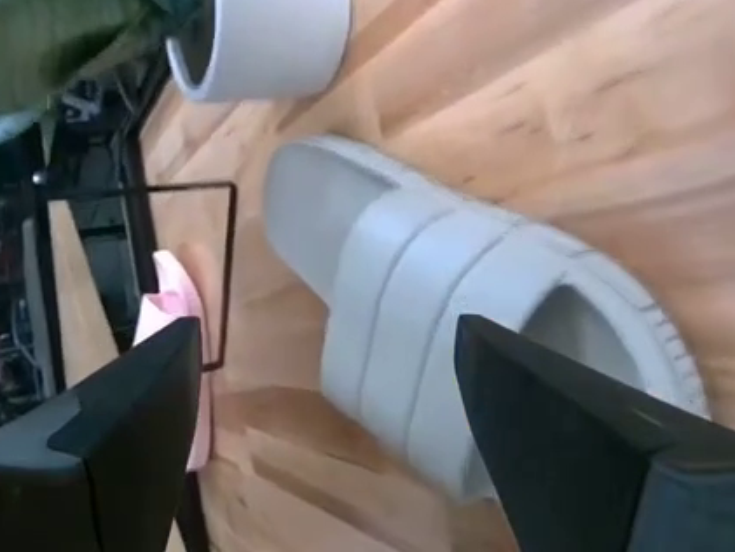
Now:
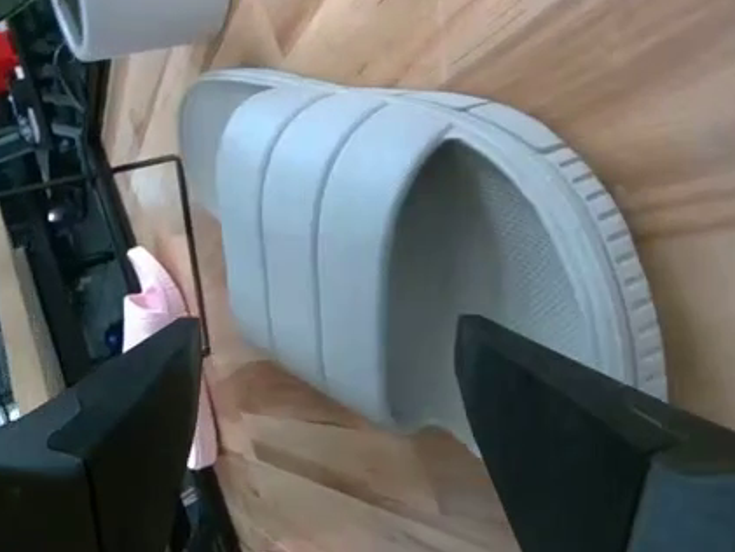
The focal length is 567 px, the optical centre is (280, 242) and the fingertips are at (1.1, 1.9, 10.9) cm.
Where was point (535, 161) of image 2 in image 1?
[634, 317]
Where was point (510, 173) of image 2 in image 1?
[613, 324]
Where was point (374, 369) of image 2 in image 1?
[463, 452]
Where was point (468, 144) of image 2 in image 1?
[581, 291]
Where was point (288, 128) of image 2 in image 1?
[420, 235]
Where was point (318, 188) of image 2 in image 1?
[446, 292]
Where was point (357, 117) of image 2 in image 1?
[485, 243]
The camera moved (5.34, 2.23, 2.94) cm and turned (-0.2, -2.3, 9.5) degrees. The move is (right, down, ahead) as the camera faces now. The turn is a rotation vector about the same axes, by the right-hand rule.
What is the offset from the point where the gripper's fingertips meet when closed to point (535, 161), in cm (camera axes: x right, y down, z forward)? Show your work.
Same point in image 1: (634, 317)
Lens distortion: small
With the camera's turn undone = (634, 317) rotated by (0.2, 2.3, -9.5) degrees = (674, 254)
Disparity in x = 674 - 535 = 139 px
Pixels from centre = 674 - 280 = 394 px
Depth = (focal length * move right - pixels from centre * move ahead) / disparity = (567 * 5.34 - 394 * 2.94) / 139 = (3027.78 - 1158.36) / 139 = 1869.42 / 139 = 13.4 cm
Right of the camera = (x - centre x) * depth / focal length = (535 - 280) * 13.4 / 567 = 6.0 cm
Down from the camera = (y - centre y) * depth / focal length = (161 - 242) * 13.4 / 567 = -1.9 cm
From the fingertips = (right, down, depth) - fingertips = (6.0, -1.9, 13.4) - (1.1, 1.9, 10.9) = (4.9, -3.8, 2.5) cm
Between the fingers? no
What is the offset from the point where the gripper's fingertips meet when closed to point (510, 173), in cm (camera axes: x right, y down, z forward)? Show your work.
Same point in image 1: (613, 324)
Lens distortion: small
With the camera's turn undone = (613, 324) rotated by (0.2, 2.3, -9.5) degrees = (653, 265)
Disparity in x = 653 - 510 = 143 px
Pixels from centre = 653 - 280 = 373 px
Depth = (focal length * move right - pixels from centre * move ahead) / disparity = (567 * 5.34 - 373 * 2.94) / 143 = (3027.78 - 1096.62) / 143 = 1931.16 / 143 = 13.5 cm
Right of the camera = (x - centre x) * depth / focal length = (510 - 280) * 13.5 / 567 = 5.5 cm
Down from the camera = (y - centre y) * depth / focal length = (173 - 242) * 13.5 / 567 = -1.6 cm
From the fingertips = (right, down, depth) - fingertips = (5.5, -1.6, 13.5) - (1.1, 1.9, 10.9) = (4.4, -3.5, 2.6) cm
Between the fingers? no
